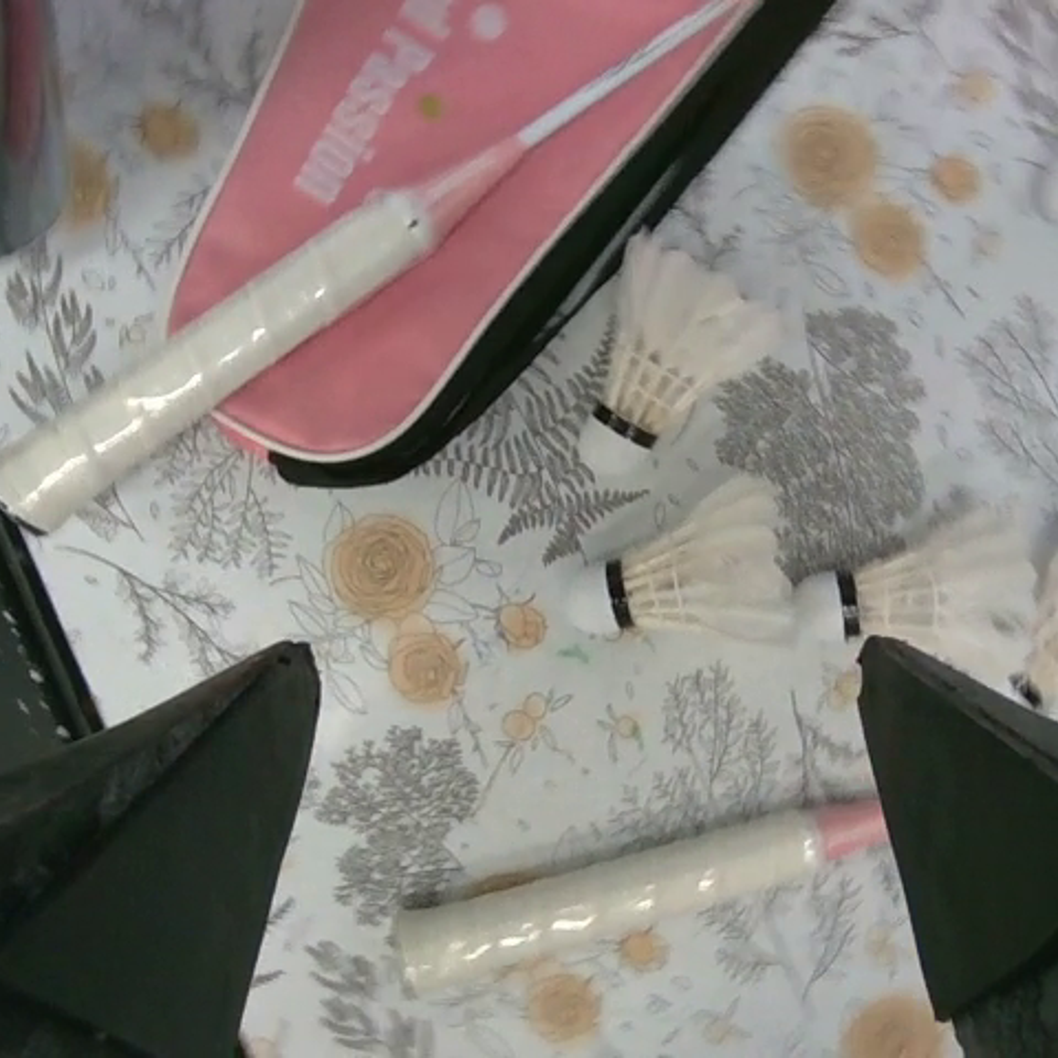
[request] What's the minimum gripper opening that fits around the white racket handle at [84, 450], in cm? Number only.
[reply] 2.5
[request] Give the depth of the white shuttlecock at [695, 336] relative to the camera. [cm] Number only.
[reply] 32.4
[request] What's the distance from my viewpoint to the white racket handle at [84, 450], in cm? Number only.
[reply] 30.0
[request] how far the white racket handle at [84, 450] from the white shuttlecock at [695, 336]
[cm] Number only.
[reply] 20.1
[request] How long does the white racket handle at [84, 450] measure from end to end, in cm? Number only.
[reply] 16.2
